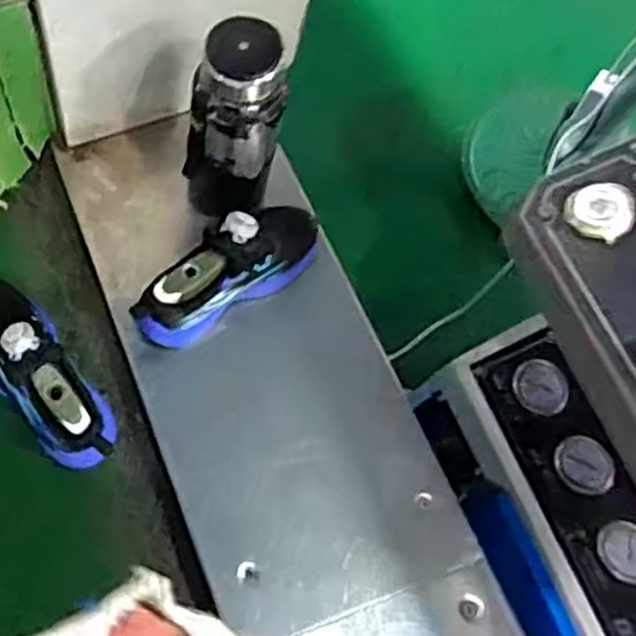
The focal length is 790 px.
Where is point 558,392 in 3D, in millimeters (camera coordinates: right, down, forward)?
(225, 68, 847)

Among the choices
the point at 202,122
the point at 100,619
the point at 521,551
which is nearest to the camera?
the point at 100,619

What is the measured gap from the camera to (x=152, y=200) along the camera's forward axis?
828 millimetres

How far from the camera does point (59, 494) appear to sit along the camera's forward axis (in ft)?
2.480

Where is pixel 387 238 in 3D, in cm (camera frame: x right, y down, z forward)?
(13.2, -16.7, 166.7)

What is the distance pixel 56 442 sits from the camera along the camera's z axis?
2.332 feet

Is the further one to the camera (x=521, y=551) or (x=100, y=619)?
(x=521, y=551)

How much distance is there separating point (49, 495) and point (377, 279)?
1.019m

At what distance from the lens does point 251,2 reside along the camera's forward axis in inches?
28.44

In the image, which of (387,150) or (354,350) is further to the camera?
(387,150)

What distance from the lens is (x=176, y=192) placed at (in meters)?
0.838

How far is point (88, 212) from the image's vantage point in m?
0.799

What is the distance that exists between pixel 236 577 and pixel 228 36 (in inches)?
18.19

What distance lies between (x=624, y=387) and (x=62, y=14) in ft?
1.707

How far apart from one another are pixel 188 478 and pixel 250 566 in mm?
94

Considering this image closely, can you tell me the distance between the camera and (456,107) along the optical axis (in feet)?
5.497

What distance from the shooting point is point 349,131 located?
164.6 cm

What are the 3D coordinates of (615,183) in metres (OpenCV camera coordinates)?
(0.201, -0.097, 0.599)

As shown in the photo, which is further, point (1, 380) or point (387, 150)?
point (387, 150)

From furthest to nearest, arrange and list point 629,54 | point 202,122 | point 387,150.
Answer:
point 387,150
point 629,54
point 202,122

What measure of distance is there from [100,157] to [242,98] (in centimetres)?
25.0

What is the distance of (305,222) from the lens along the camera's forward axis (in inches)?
32.39

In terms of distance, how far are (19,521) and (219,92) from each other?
0.456 metres
